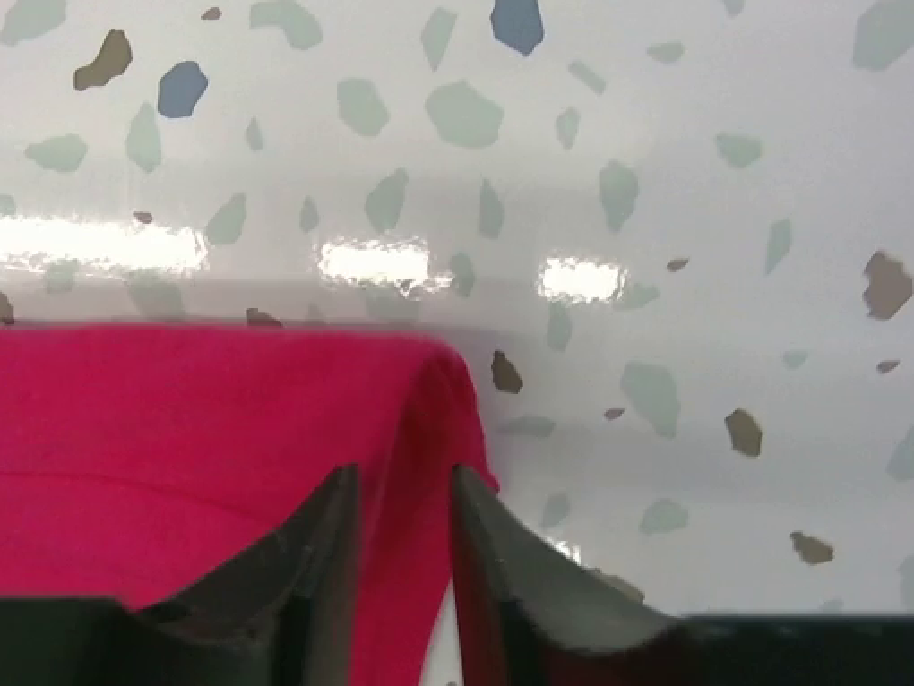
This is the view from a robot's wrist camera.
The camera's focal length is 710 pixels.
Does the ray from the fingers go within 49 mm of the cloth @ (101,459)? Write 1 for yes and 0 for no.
0
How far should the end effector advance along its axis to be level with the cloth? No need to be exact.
31 mm.
